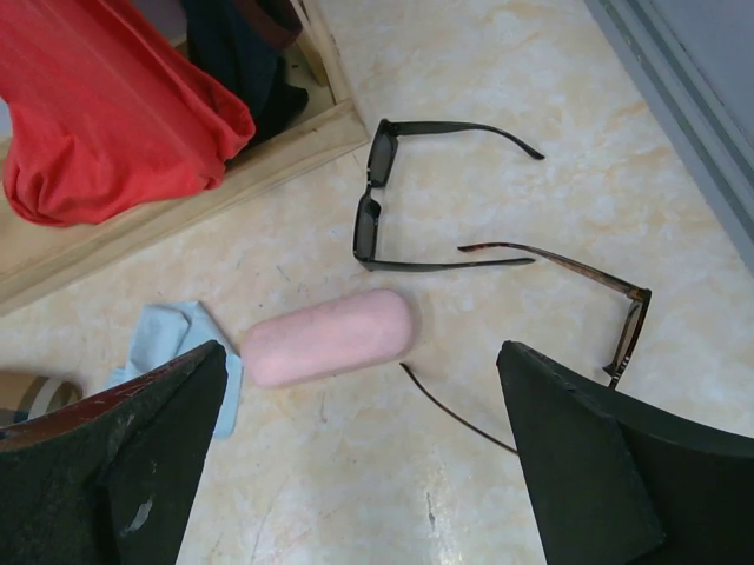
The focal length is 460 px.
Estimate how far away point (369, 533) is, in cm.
36.4
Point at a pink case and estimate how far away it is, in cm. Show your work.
Position in the image: (359, 330)
Edge pixels: (243, 359), (411, 317)
Size in the image = sqrt((411 - 243)**2 + (359 - 317)**2) = 173 px
Physical size ~ 15.6 cm
Depth = focal length * physical size / size in the image = 460 * 15.6 / 173 = 41.5 cm
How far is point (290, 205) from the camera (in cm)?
49.3
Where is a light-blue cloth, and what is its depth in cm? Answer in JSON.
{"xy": [173, 328], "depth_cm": 47.7}
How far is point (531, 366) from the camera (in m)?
0.120
